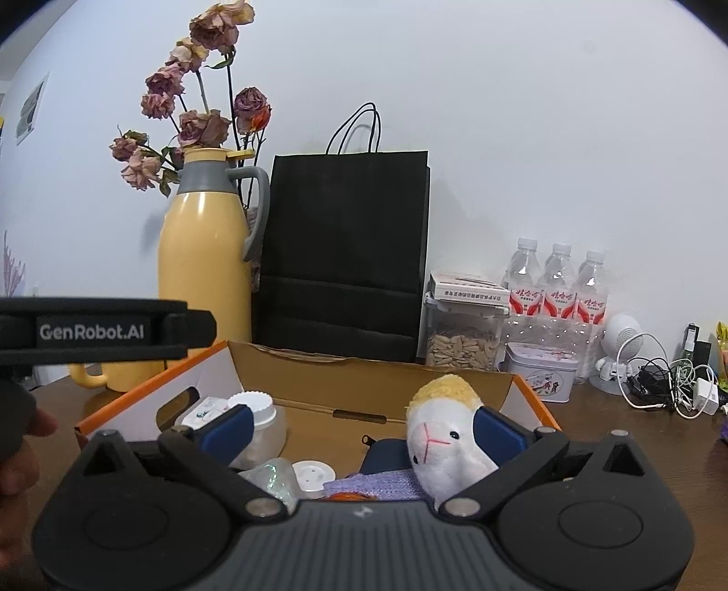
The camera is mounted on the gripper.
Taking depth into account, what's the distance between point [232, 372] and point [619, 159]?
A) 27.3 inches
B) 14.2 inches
A
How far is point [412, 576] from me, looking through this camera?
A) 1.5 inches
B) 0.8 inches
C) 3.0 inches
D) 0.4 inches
A
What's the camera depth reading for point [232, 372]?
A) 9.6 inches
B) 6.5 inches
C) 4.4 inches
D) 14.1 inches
D
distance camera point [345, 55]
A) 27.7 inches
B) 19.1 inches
B
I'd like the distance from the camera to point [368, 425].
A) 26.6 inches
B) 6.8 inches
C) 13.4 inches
C
